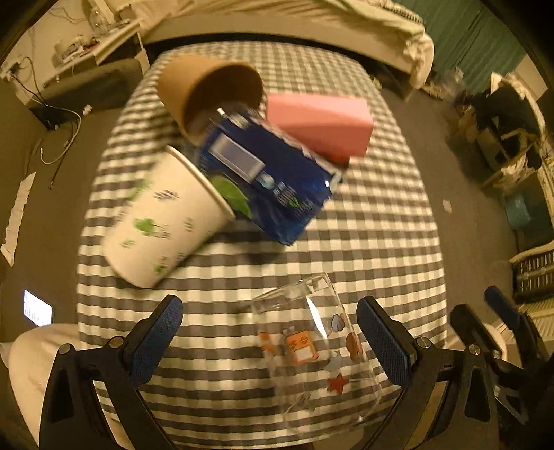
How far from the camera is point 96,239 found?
0.506 ft

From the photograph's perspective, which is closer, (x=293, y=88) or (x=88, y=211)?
(x=88, y=211)

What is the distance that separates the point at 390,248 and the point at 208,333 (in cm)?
18.3

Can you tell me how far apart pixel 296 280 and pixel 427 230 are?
0.171 m

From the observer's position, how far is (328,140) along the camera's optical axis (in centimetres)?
16.9

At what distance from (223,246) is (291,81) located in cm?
24.9

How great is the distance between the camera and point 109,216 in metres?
0.162

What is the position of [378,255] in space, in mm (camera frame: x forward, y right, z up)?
(183, 104, -18)

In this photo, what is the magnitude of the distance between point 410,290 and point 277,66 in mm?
353

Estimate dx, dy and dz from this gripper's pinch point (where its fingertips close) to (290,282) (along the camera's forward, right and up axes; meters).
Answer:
(0.037, 0.018, -0.001)

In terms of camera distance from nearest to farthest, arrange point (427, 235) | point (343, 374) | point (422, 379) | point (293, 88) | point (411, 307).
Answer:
point (422, 379) < point (343, 374) < point (411, 307) < point (427, 235) < point (293, 88)

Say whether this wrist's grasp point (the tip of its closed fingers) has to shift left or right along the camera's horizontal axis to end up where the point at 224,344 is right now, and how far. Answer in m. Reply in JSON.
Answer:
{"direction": "left", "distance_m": 0.034}

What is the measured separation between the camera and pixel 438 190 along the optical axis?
34.91 inches

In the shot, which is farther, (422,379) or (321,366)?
(321,366)

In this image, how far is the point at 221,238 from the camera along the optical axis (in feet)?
0.561

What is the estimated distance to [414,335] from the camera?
163 mm

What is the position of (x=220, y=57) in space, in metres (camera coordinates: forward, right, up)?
(0.248, -0.079, 0.293)

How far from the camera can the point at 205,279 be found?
160 mm

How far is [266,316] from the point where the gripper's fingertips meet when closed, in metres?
0.038

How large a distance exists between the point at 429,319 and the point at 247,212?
219 millimetres

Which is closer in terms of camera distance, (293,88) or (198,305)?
(198,305)

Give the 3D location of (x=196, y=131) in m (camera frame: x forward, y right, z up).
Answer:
(0.128, -0.050, 0.073)

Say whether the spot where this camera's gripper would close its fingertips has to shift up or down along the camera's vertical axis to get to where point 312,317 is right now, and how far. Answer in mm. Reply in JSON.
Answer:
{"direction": "down", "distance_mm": 30}

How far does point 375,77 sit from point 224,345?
1753 millimetres

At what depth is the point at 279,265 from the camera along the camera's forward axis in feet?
0.560

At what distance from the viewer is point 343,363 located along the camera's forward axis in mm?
151

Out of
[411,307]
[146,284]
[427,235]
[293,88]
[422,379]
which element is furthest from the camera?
[293,88]
